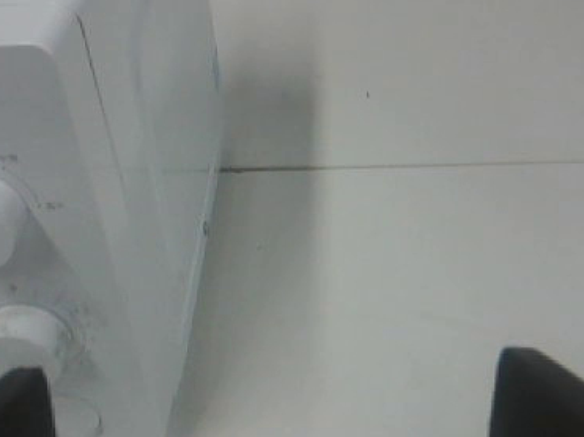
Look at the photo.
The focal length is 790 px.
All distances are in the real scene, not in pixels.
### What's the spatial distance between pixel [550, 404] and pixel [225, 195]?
About 467 mm, straight-line.

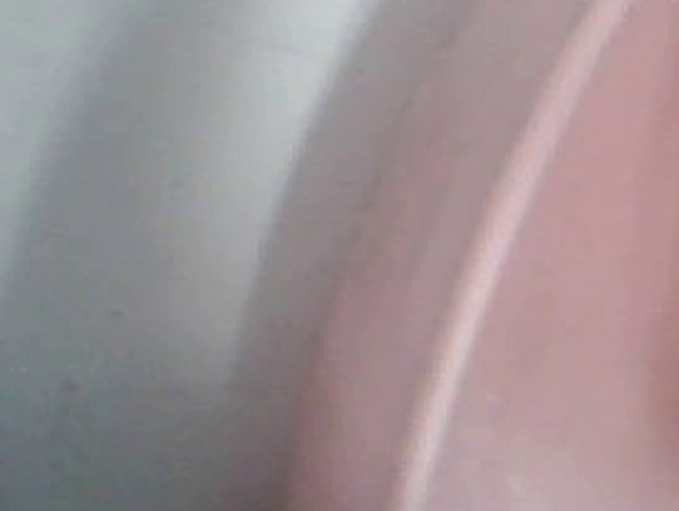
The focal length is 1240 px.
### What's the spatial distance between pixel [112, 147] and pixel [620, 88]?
About 58 mm, straight-line.

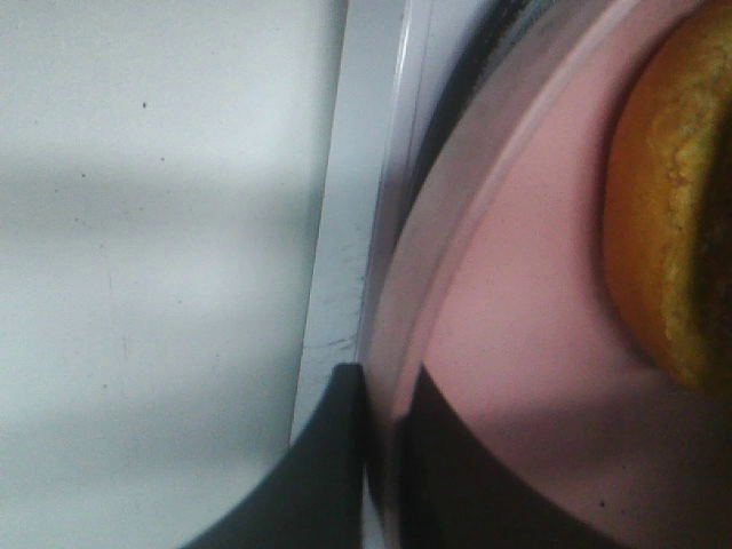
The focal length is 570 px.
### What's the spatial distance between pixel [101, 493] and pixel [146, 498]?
About 15 mm, straight-line.

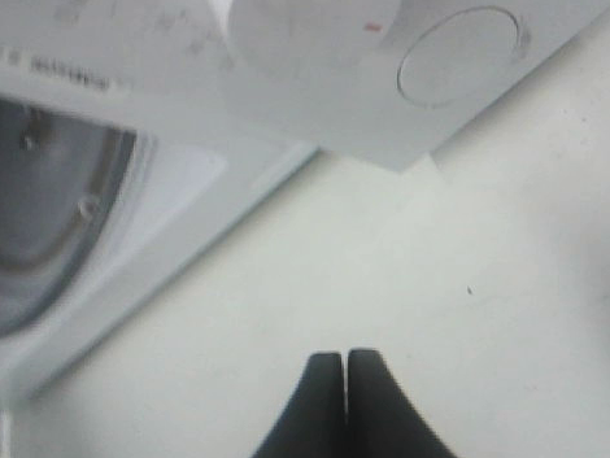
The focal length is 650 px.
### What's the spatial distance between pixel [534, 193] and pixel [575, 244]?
About 21 mm, straight-line.

